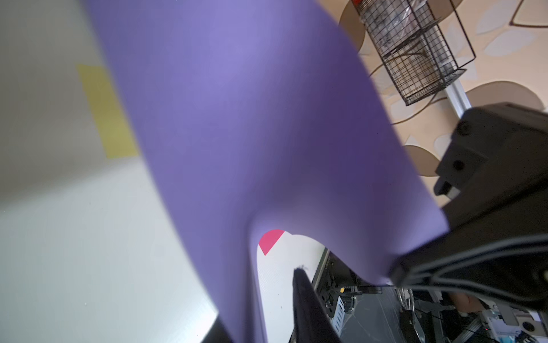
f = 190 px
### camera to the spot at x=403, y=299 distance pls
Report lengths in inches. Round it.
approximately 31 in

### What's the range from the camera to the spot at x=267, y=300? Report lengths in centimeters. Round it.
approximately 37 cm

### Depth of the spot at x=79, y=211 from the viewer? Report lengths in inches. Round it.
approximately 9 in

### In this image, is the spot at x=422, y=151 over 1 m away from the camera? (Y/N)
N

